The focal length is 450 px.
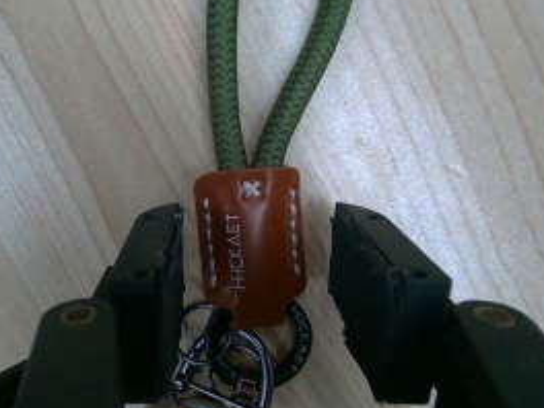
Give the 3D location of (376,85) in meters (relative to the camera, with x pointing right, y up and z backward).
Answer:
(0.025, 0.029, -0.115)

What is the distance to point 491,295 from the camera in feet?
0.404

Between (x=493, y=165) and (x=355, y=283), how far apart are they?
59mm

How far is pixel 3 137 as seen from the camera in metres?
0.109

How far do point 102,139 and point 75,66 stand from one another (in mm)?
19

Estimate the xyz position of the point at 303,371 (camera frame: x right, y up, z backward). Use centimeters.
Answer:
(0.8, -4.5, -12.1)

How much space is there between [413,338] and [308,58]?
6.6 centimetres

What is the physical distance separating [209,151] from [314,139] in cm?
2.7

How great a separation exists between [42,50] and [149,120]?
3.2 centimetres

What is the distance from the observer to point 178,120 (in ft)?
0.369

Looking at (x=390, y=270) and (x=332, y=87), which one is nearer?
(x=390, y=270)

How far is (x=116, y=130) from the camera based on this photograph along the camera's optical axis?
0.111m

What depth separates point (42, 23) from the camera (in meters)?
0.107

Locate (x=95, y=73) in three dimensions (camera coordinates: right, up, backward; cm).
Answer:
(-4.5, 3.3, -11.0)

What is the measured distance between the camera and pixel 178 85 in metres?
0.112

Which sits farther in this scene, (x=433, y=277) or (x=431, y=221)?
(x=431, y=221)

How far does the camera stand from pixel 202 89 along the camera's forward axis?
11.2 centimetres

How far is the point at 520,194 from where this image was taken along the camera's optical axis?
0.121 meters

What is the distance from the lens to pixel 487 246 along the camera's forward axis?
0.122 metres

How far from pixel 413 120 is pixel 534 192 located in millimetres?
36

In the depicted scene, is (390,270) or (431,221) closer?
(390,270)
